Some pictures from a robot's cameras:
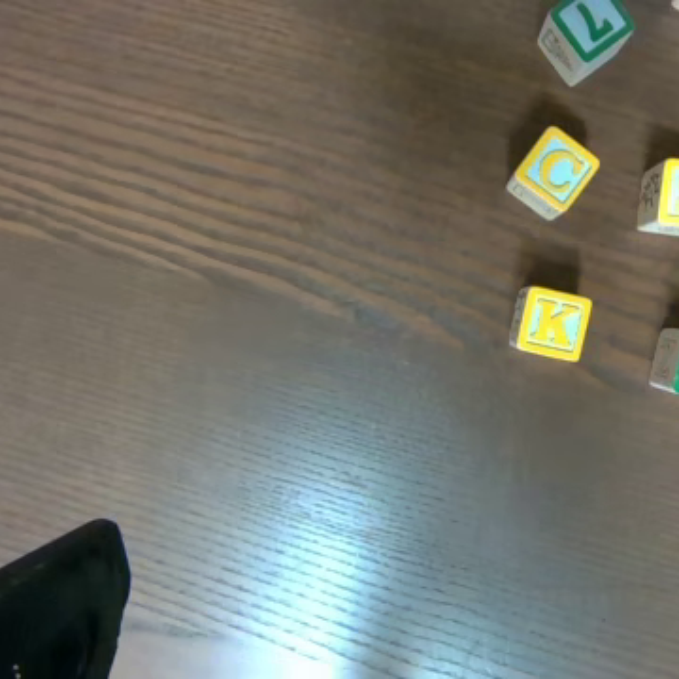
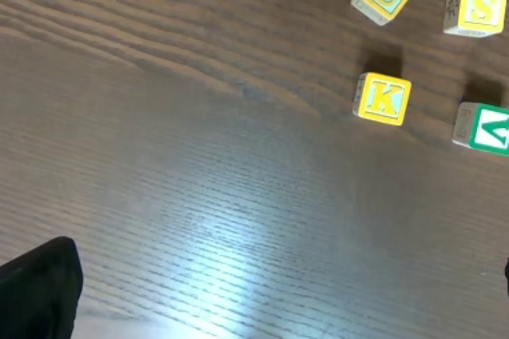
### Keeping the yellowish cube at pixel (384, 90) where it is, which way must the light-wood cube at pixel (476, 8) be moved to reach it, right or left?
left

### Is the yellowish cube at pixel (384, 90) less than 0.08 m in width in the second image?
yes

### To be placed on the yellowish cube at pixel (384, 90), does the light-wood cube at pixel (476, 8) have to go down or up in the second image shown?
down

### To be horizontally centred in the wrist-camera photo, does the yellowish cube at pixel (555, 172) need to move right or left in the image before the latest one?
left

